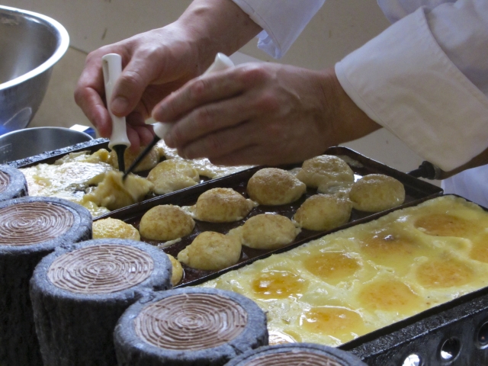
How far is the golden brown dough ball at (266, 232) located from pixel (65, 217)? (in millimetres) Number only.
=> 179
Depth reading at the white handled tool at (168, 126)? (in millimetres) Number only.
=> 662
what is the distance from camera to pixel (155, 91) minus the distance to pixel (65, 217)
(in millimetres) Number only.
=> 230
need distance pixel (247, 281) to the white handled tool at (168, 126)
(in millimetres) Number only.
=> 129
